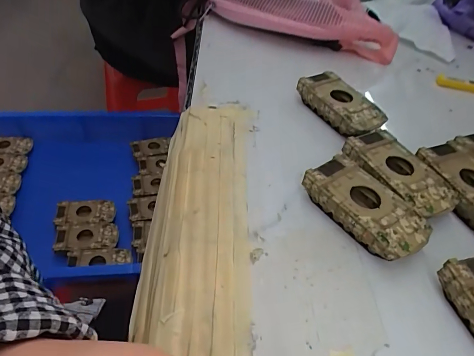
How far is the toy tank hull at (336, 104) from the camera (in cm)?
38.3
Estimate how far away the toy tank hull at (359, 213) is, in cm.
28.4
